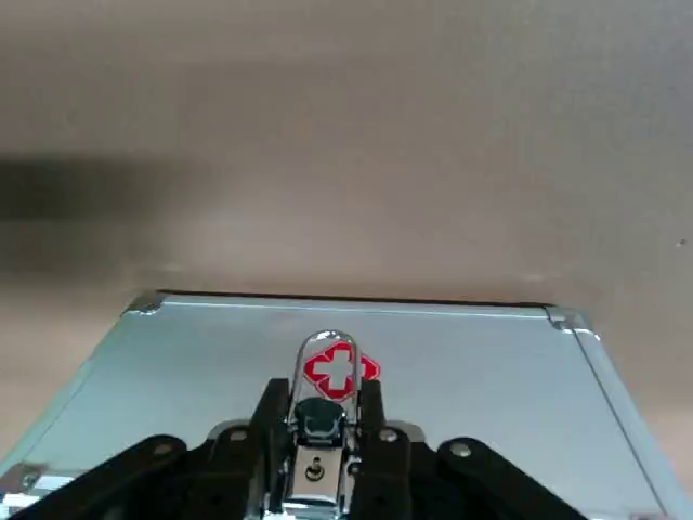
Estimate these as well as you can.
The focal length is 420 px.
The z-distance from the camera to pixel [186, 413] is 17 centimetres.
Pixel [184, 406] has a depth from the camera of 17 centimetres.
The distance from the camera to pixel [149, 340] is 21 centimetres.
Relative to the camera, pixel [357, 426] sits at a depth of 15 centimetres.
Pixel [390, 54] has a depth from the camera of 17 centimetres.
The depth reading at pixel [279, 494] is 13 centimetres.
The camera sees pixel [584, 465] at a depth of 14 centimetres.
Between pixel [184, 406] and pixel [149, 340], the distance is 5 centimetres.
